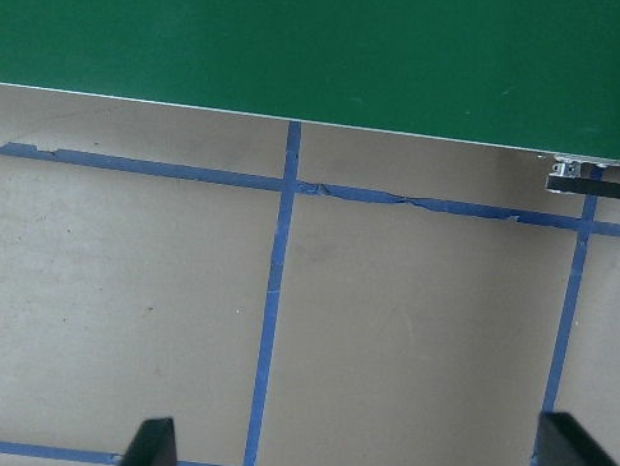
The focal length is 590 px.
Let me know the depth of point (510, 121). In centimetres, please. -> approx. 38.3 cm
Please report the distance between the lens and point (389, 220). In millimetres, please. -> approx. 465 mm
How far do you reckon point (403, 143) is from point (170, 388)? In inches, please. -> approx. 10.6 in
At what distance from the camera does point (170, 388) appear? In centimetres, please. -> approx. 48.2 cm
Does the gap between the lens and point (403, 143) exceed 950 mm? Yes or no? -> no
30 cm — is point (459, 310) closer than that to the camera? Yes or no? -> no
